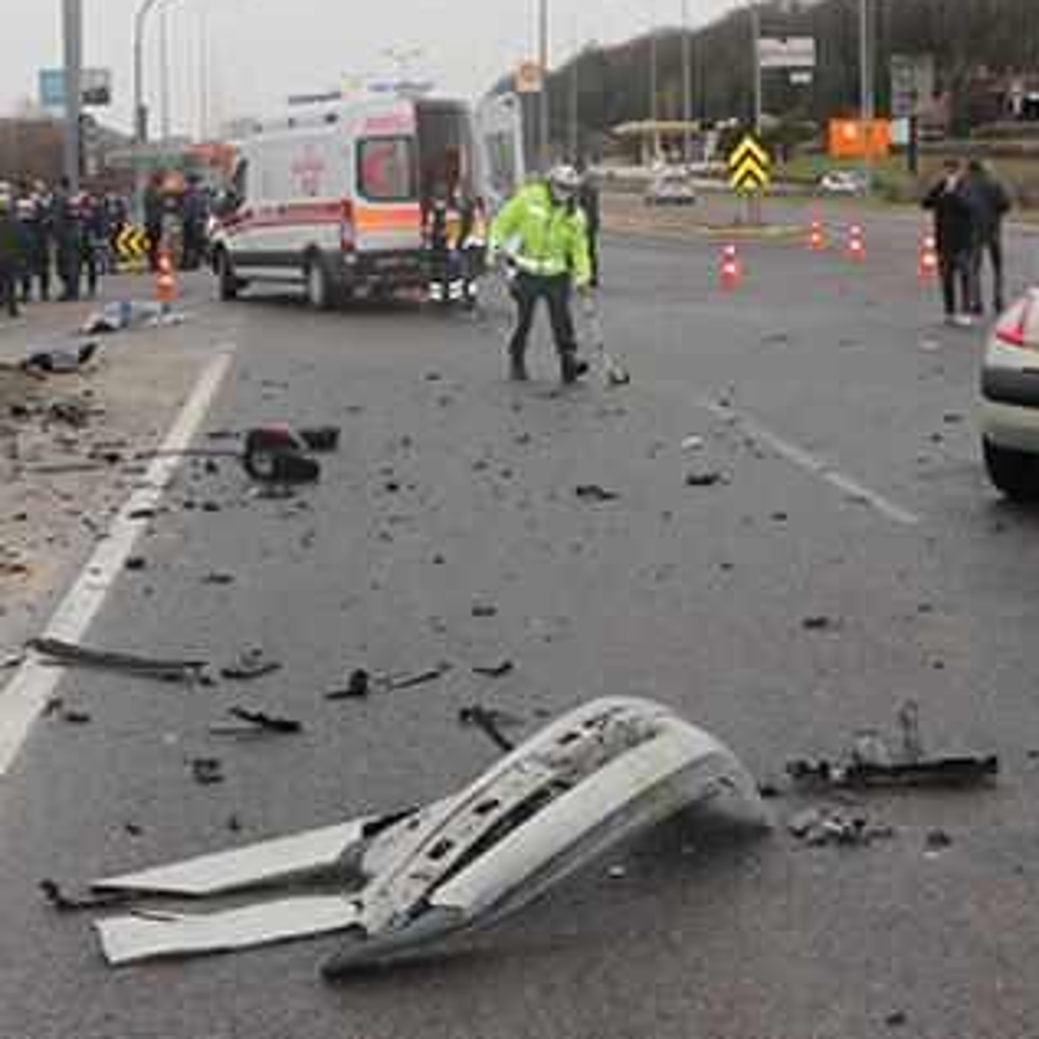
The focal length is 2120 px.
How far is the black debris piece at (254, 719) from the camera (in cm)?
616.8
